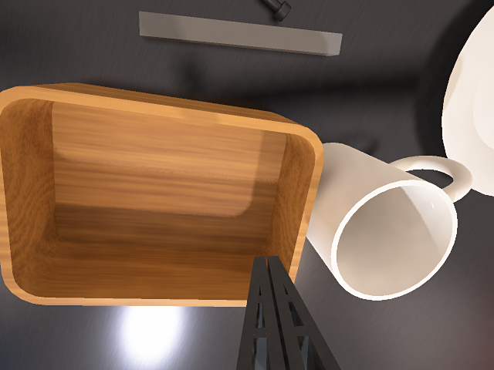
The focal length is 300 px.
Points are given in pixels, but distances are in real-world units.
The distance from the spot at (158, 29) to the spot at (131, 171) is 97 millimetres.
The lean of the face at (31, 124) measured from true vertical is 0 deg.
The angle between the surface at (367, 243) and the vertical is 0 deg.
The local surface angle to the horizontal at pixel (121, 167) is 0 deg.
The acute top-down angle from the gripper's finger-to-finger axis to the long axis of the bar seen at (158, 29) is 5 deg.
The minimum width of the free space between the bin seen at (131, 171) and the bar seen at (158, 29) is 34 millimetres.
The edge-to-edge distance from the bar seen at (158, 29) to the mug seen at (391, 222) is 64 millimetres.
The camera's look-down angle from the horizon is 68 deg.
